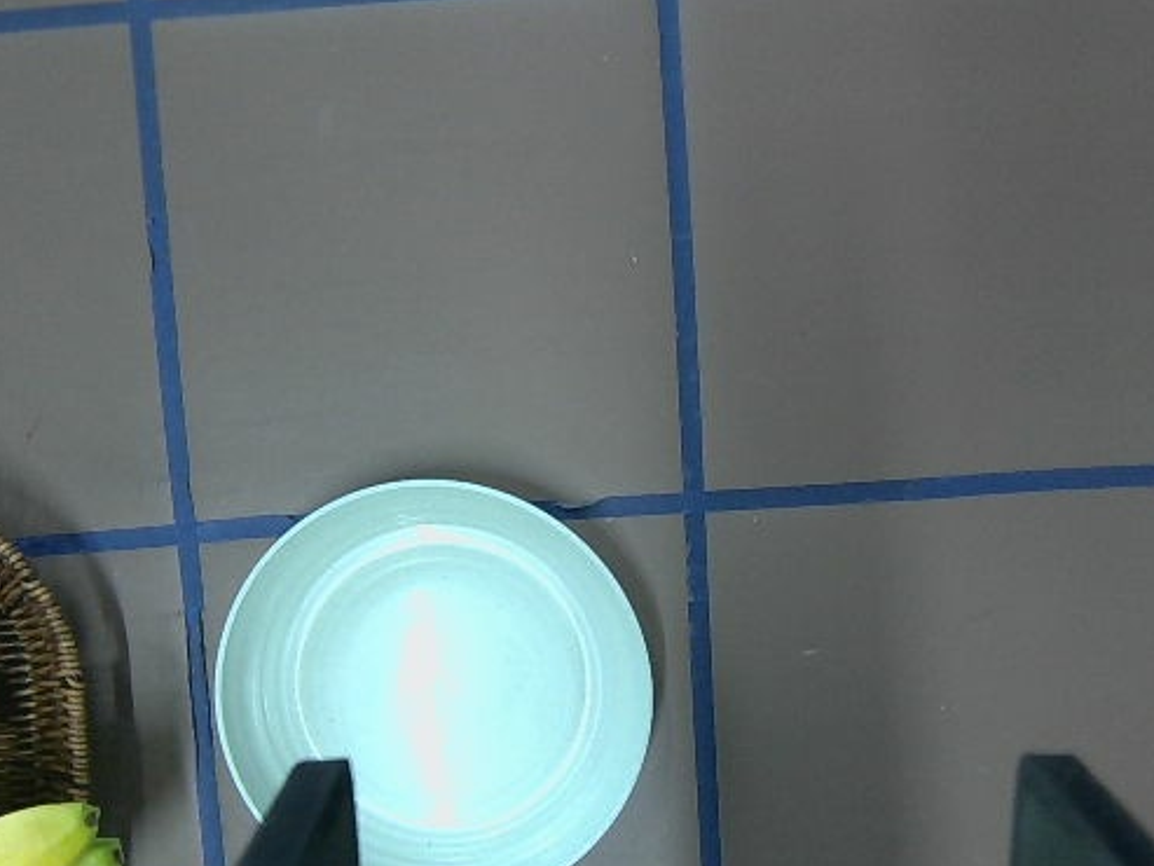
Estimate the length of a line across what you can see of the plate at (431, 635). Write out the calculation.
Real span: about 19.8 cm
Edge pixels: (263, 559), (612, 823)
Span in pixels = sqrt((612 - 263)^2 + (823 - 559)^2) = 438 px
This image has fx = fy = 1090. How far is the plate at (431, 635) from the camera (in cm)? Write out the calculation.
Distance = focal length * real span / span in pixels = 1090 * 19.8 / 438 = 49.3 cm
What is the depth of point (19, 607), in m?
0.497
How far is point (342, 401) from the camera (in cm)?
50.7
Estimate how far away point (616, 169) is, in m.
0.497
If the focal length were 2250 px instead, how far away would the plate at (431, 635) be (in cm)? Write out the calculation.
Distance = focal length * real span / span in pixels = 2250 * 19.8 / 438 = 101.7 cm
